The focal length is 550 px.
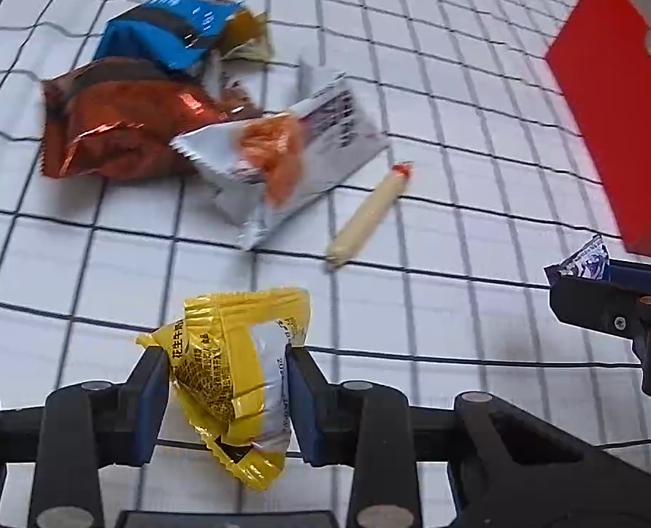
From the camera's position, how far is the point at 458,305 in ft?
0.884

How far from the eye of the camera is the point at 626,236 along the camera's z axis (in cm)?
33.6

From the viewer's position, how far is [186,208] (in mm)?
251

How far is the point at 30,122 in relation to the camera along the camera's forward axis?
0.811 ft

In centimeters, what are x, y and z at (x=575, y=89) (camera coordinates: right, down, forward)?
(20.8, -13.5, 39.4)

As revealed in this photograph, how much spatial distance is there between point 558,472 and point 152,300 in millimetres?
186

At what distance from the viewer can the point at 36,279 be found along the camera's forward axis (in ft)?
0.687

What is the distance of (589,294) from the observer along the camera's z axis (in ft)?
0.621

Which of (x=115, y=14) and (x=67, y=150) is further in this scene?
(x=115, y=14)

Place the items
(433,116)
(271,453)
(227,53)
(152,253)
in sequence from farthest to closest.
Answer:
(433,116) → (227,53) → (152,253) → (271,453)

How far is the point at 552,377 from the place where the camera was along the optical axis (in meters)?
0.265

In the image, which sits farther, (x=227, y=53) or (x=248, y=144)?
(x=227, y=53)

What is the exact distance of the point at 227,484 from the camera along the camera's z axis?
19.4cm

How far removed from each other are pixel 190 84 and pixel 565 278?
184 mm

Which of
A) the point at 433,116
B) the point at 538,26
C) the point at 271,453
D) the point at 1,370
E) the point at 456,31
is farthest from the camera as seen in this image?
the point at 538,26

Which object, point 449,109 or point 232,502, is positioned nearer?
point 232,502

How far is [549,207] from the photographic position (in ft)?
1.082

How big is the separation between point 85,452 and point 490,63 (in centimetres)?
41.4

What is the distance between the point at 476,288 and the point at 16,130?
0.253m

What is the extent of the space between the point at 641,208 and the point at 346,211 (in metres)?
0.210

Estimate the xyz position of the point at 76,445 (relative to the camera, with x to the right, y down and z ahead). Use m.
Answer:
(-0.037, 0.029, 0.074)

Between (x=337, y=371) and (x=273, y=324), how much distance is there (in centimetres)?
9.4

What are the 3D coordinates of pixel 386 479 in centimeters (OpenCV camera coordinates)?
(1.0, 3.1, 7.4)
